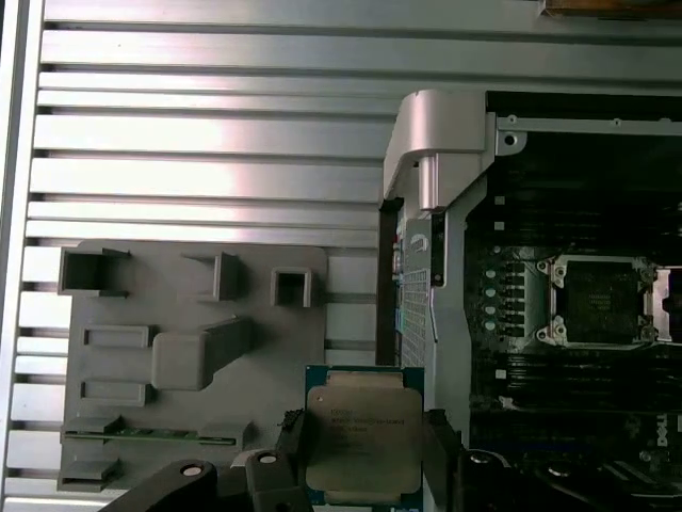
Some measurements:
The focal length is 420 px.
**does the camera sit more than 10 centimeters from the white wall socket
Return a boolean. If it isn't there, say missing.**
missing

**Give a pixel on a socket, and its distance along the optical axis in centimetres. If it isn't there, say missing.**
(597, 304), 33.8 centimeters

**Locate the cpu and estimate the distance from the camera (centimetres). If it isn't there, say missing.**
(362, 432), 15.3 centimeters

